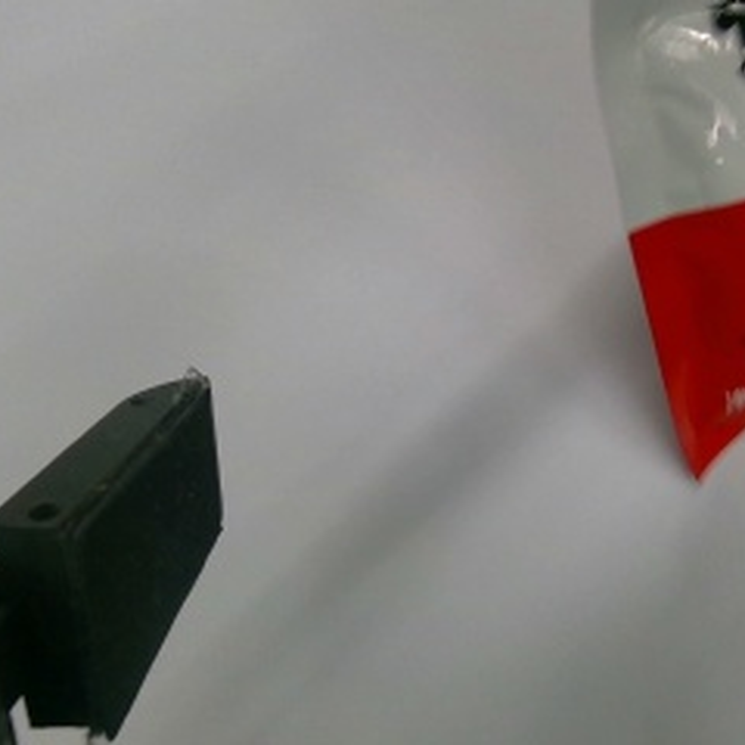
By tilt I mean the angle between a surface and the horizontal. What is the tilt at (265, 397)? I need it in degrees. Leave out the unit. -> 0
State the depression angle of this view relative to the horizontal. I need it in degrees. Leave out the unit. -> 71
